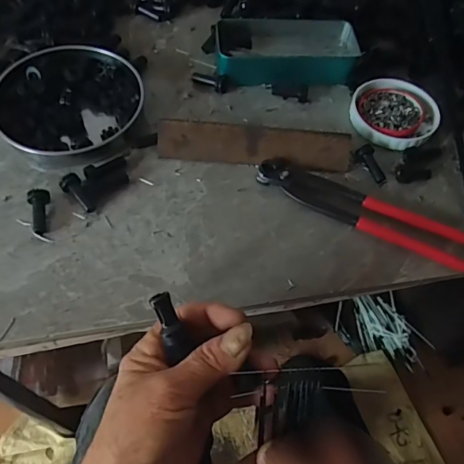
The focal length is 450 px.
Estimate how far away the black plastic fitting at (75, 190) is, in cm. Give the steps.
Edges: (65, 175), (90, 212)
True size ≈ 3.9 cm
Apparent size = sqrt((90 - 65)^2 + (212 - 175)^2) = 45 px
Distance = focal length * true size / apparent size = 450 * 3.9 / 45 = 39.0 cm
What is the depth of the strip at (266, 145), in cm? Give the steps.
Edges: (158, 138), (350, 152)
True size ≈ 18.2 cm
Apparent size = sqrt((350 - 158)^2 + (152 - 138)^2) = 193 px
Distance = focal length * true size / apparent size = 450 * 18.2 / 193 = 42.4 cm
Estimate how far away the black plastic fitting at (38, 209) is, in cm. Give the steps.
Edges: (38, 188), (38, 234)
True size ≈ 3.9 cm
Apparent size = 234 - 188 = 46 px
Distance = focal length * true size / apparent size = 450 * 3.9 / 46 = 38.2 cm
